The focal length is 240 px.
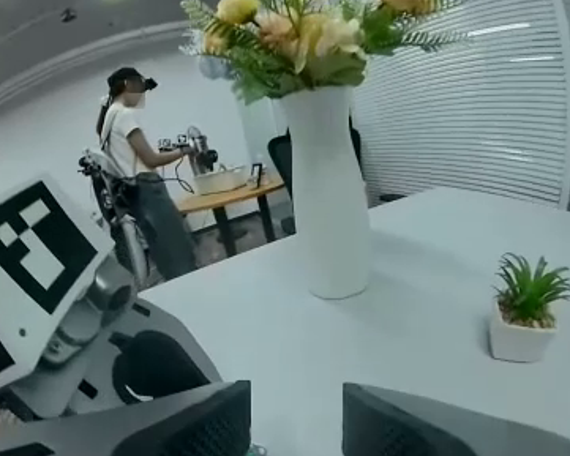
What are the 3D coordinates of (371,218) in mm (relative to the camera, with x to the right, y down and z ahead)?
(199, -25, 528)

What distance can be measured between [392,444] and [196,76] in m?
3.483

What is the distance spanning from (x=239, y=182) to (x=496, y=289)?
159.8 centimetres

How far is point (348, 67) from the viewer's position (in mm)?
193

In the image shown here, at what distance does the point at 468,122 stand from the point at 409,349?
929mm

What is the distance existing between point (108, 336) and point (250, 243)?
2.389 meters

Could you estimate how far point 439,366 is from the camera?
0.153m

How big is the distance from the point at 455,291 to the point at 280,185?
1.262 metres

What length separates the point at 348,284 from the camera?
0.892ft

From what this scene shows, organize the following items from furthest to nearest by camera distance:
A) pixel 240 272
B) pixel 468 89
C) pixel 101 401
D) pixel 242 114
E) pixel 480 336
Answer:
pixel 242 114 → pixel 468 89 → pixel 240 272 → pixel 480 336 → pixel 101 401

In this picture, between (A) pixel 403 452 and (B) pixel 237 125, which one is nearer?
(A) pixel 403 452

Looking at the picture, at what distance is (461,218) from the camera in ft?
1.411

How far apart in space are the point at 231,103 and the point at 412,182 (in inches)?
104.51

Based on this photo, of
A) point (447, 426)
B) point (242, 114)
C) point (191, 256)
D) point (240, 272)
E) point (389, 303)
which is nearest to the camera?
point (447, 426)

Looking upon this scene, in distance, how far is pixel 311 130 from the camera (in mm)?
232

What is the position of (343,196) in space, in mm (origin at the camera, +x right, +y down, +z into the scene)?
(61, -34, 246)

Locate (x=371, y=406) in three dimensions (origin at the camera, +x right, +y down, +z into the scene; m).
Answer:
(0.029, 0.060, 0.063)

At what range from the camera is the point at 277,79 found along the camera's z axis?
219 mm

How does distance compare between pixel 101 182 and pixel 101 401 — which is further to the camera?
pixel 101 182

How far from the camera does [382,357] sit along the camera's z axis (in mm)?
180

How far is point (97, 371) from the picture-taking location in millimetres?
97

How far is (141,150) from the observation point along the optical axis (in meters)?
1.158

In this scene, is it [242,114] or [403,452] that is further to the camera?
[242,114]
